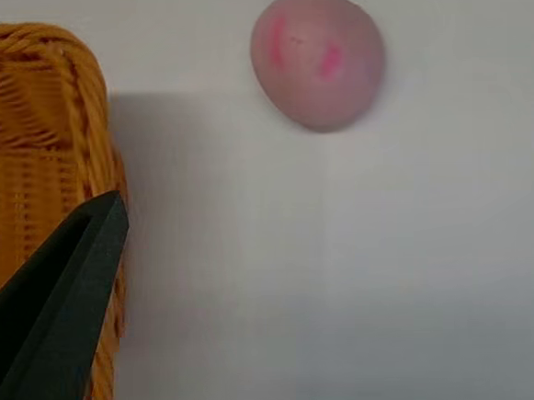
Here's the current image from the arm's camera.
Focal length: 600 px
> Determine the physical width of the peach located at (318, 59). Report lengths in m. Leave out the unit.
0.073
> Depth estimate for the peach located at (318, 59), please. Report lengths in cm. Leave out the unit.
28.6
